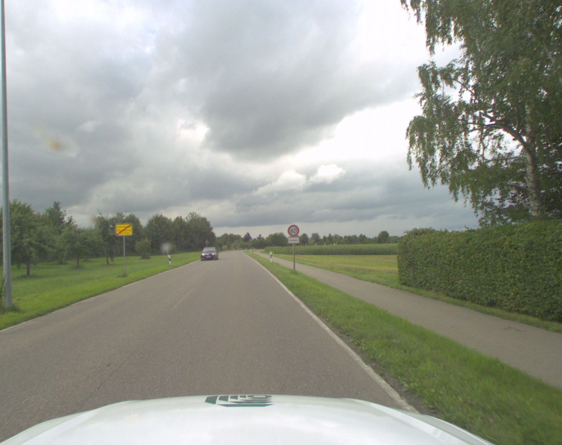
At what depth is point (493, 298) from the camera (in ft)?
40.9

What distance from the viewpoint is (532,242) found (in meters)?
11.0

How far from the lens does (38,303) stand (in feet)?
36.1

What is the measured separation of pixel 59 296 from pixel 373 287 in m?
13.3

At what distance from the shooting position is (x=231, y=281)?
16257 mm

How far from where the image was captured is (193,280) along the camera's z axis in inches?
672

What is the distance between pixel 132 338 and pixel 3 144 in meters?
6.71

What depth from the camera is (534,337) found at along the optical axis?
8977mm

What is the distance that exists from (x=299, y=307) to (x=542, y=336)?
197 inches

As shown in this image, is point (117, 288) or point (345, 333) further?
point (117, 288)

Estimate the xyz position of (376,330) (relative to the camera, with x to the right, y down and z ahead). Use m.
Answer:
(1.56, 1.79, 7.02)

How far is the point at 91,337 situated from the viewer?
640 cm

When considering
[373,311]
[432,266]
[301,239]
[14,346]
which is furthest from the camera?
[301,239]

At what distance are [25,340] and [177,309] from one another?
354 centimetres

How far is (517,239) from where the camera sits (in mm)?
11693

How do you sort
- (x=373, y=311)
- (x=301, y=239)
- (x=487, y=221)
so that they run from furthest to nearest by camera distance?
(x=301, y=239)
(x=487, y=221)
(x=373, y=311)

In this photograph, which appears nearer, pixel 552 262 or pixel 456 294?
pixel 552 262

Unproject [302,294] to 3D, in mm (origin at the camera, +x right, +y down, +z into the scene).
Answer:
(532, 2037, 11565)

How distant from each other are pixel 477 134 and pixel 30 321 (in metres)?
17.1

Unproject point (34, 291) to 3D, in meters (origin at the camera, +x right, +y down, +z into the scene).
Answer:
(-9.45, 2.59, 14.36)

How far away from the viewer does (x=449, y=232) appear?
1565 centimetres

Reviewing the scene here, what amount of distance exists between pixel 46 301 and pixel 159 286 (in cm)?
449

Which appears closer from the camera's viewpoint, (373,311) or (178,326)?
(178,326)
